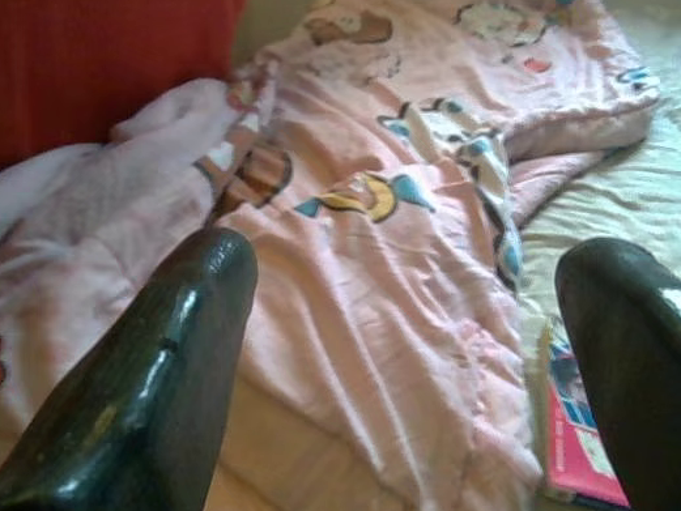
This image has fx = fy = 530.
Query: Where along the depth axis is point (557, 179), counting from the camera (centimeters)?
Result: Its depth is about 60.9 cm.
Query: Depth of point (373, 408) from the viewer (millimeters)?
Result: 341 mm.
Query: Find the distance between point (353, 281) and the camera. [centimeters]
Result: Somewhere near 39.6 cm.
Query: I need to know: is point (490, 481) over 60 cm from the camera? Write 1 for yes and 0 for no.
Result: 0
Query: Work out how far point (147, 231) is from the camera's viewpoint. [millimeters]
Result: It's about 445 mm away.
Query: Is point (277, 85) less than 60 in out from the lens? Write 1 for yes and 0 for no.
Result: 1
